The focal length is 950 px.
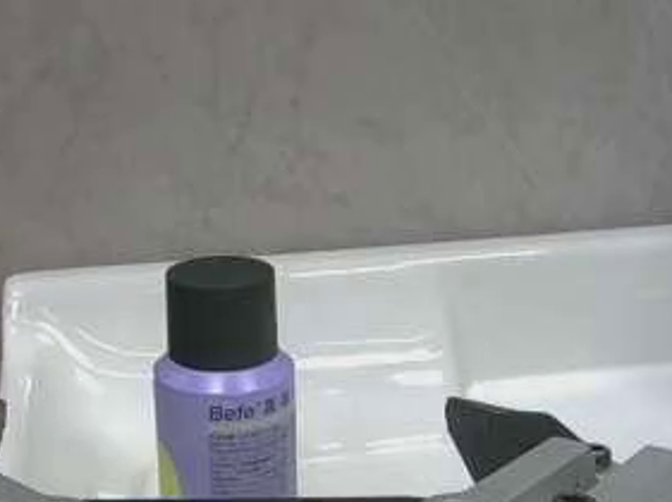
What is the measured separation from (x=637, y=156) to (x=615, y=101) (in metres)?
0.032

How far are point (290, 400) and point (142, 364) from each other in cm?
15.1

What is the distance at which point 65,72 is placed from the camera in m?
0.425

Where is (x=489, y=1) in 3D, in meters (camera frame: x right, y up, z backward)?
(0.073, 0.121, -0.469)

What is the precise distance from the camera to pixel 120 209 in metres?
0.449

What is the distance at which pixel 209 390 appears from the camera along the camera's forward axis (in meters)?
0.277

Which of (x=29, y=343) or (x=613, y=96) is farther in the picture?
(x=613, y=96)

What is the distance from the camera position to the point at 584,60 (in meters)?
0.491

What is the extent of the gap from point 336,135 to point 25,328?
17.6 cm

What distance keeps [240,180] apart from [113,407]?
127 mm

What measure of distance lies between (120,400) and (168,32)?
0.560ft

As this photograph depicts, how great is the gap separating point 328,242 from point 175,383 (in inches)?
8.28

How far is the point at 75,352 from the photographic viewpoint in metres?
0.416

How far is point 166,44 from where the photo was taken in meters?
0.434

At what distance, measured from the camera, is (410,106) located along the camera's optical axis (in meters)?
0.473

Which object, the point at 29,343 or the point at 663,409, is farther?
the point at 663,409

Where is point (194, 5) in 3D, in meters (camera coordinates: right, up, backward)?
(-0.066, 0.114, -0.432)

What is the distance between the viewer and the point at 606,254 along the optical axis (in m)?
0.494

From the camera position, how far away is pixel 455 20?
0.467 m

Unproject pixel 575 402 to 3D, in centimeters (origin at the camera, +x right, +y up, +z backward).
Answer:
(11.1, -7.1, -47.4)

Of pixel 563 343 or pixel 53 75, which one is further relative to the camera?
pixel 563 343
